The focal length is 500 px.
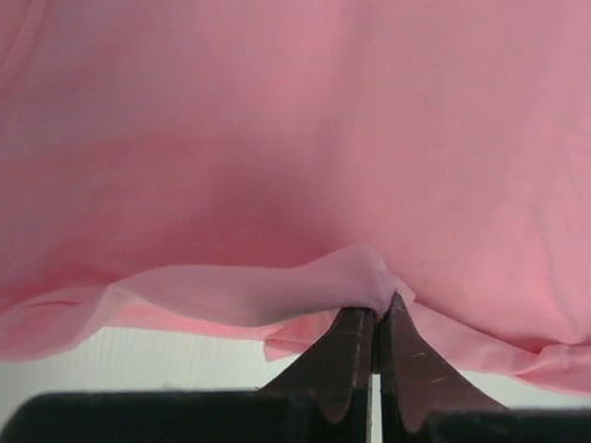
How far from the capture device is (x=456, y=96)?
0.287 metres

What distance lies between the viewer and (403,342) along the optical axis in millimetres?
99

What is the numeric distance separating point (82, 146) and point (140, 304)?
0.265ft

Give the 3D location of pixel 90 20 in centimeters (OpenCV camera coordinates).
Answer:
(-8.4, -8.4, 22.8)

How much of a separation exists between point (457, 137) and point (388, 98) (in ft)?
0.174

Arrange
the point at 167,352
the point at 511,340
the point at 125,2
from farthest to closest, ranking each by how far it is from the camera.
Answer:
the point at 511,340 → the point at 167,352 → the point at 125,2

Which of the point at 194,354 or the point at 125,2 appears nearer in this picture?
the point at 125,2

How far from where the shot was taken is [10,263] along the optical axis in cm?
24.5

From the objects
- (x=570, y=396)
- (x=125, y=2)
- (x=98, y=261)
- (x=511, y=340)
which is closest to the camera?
(x=125, y=2)

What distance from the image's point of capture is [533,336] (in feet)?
1.189

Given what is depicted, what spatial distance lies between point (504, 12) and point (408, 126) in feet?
0.294

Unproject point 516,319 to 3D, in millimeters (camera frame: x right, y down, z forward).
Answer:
(165, 74, 352)

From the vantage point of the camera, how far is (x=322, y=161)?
274mm

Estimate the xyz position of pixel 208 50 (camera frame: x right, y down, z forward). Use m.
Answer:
(-0.039, -0.079, 0.244)

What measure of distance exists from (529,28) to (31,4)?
0.257 m

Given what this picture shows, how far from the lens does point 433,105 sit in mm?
284

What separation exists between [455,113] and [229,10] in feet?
0.451

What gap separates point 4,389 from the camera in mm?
260

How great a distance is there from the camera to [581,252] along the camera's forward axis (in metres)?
0.353

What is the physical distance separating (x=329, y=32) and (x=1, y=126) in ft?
0.497

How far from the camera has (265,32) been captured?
24.8cm

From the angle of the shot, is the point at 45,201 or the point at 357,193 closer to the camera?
the point at 45,201

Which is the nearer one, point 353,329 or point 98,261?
point 353,329
